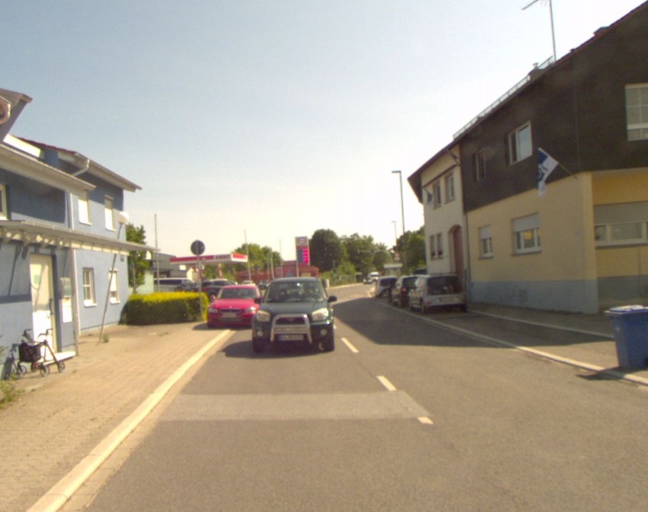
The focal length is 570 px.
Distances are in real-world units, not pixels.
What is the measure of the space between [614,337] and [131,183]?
17.2 m

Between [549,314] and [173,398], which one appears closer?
[173,398]

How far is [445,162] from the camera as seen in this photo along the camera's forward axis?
100 ft

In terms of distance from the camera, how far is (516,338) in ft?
47.6

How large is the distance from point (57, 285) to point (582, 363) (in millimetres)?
10301

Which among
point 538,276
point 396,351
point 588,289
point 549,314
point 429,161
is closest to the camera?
point 396,351

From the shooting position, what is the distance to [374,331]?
57.4 ft

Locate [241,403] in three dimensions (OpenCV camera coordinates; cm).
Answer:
(-121, 209, 778)

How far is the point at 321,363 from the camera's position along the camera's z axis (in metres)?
11.4

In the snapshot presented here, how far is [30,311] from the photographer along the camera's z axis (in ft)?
33.3

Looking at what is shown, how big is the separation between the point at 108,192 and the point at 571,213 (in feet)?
51.4

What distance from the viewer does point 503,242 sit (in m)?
23.5

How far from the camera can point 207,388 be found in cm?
889

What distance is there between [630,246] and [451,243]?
11.5 metres

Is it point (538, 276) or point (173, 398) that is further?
point (538, 276)

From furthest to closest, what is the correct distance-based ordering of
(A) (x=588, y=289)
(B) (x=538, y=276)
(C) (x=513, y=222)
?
1. (C) (x=513, y=222)
2. (B) (x=538, y=276)
3. (A) (x=588, y=289)

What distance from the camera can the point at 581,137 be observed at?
58.6 feet

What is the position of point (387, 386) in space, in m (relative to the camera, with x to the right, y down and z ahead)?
(0.92, 2.05, 8.96)

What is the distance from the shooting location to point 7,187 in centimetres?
964

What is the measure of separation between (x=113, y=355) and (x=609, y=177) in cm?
1541

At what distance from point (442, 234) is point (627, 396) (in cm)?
2380

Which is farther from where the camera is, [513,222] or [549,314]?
[513,222]

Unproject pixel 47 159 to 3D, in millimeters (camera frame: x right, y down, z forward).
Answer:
(-8488, -2947, 16411)
